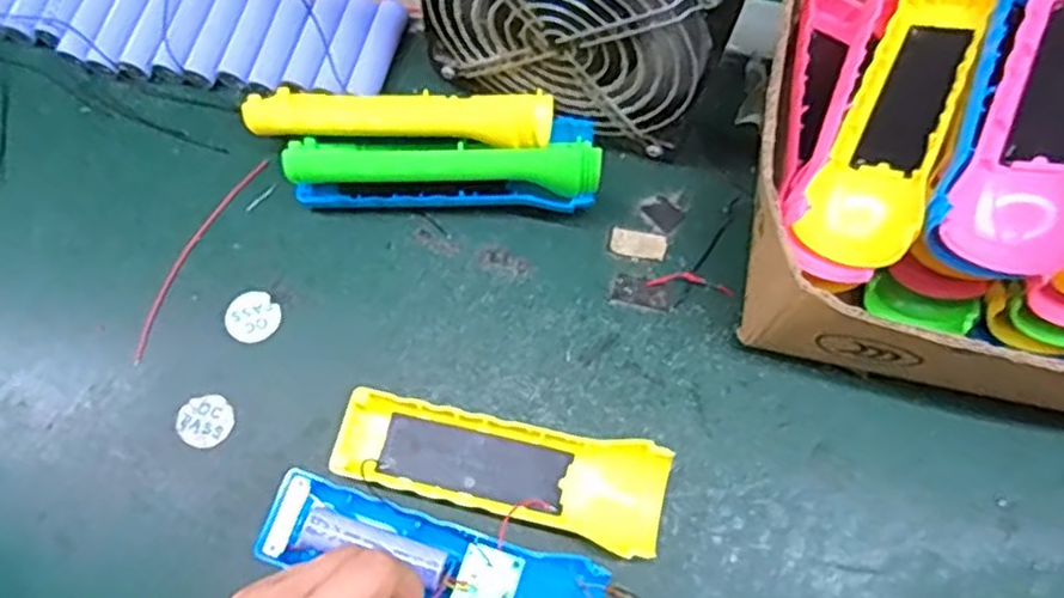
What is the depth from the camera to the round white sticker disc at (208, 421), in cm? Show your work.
Opposite edges: (175, 422), (235, 422)
Real size across the view ≈ 3.0 cm
Size in the image = 235 − 175 = 60 px
Focal length ≈ 800 px
Depth = focal length × real size ÷ size in the image = 800 × 3.0 ÷ 60 = 40.0 cm
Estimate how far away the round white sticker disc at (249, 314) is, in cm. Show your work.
Opposite edges: (223, 317), (282, 317)
Real size across the view ≈ 3.0 cm
Size in the image = 282 − 223 = 59 px
Depth = focal length × real size ÷ size in the image = 800 × 3.0 ÷ 59 = 40.7 cm
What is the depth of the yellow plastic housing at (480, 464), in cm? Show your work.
Opposite edges: (339, 425), (664, 506)
Real size across the view ≈ 16.0 cm
Size in the image = √((664 − 339)² + (506 − 425)²) = 335 px
Depth = focal length × real size ÷ size in the image = 800 × 16.0 ÷ 335 = 38.2 cm
